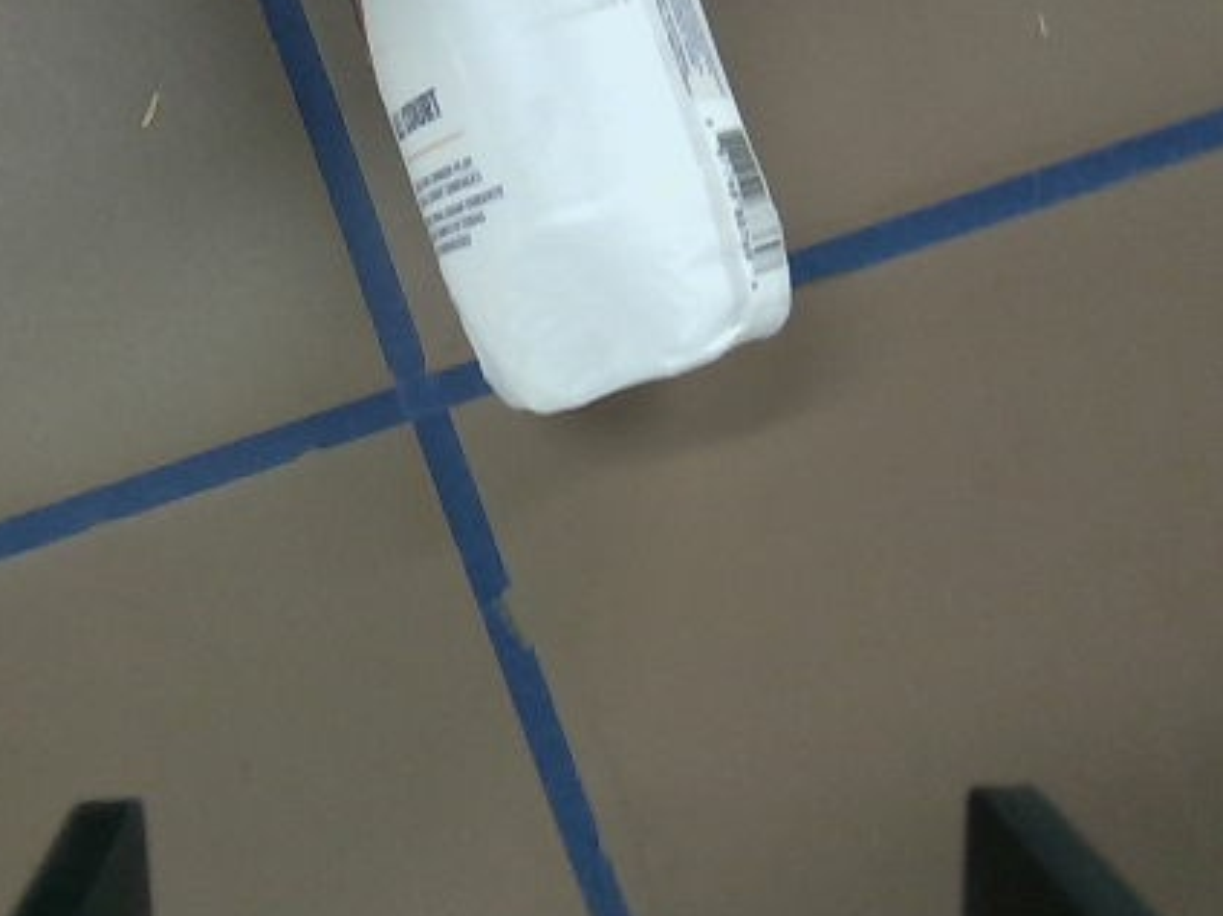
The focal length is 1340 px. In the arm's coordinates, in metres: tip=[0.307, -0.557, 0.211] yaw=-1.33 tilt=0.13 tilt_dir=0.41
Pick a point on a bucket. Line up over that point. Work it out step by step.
Bucket: pixel (530, 24)
Going straight down, the gripper lands at: (517, 568)
Gap right in the image: about 0.005 m
Gap up in the image: about 0.132 m
Image right, in the arm's axes = (cos(yaw), sin(yaw)) = (cos(-1.33), sin(-1.33)) = (0.238, -0.971)
Image up, in the arm's axes = (-sin(yaw), cos(yaw)) = (0.971, 0.238)
Move = gap right * image right + gap up * image up = 0.005 * (0.238, -0.971) + 0.132 * (0.971, 0.238) = (0.129, 0.027) m
Goal = tip + move = (0.307, -0.557) + (0.129, 0.027) = (0.436, -0.530) m
Distance to move = sqrt(0.129^2 + 0.027^2) = 0.132 m
Lined up already (within 0.02 m)? 0.132 >= 0.02, so no
